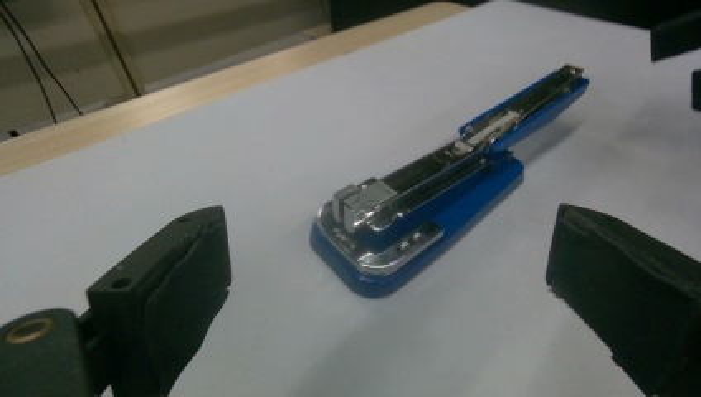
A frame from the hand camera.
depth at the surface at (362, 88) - 0.316 m
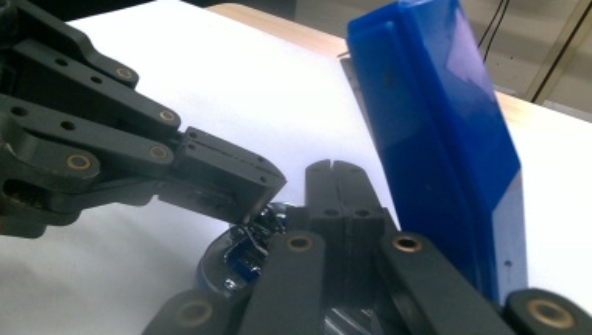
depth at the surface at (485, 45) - 1.155 m
